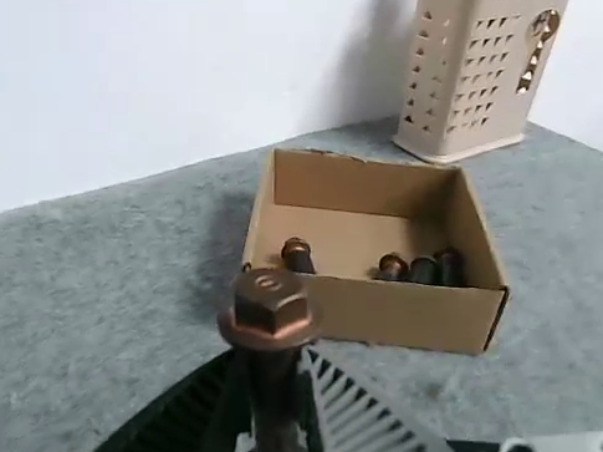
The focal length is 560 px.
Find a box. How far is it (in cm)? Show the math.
Pixel: (368, 313)
Edges: (246, 235), (501, 266)
Span in the image = √((501 - 246)² + (266 - 235)²) = 257 px
Real span ≈ 15.3 cm
Depth = focal length · real span / span in the image = 560 · 15.3 / 257 = 33.3 cm
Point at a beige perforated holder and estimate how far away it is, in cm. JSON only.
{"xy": [474, 60], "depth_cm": 47.2}
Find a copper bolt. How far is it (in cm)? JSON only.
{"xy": [269, 334], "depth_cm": 11.5}
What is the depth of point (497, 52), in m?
0.48
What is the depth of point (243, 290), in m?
0.12
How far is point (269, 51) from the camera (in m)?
0.49
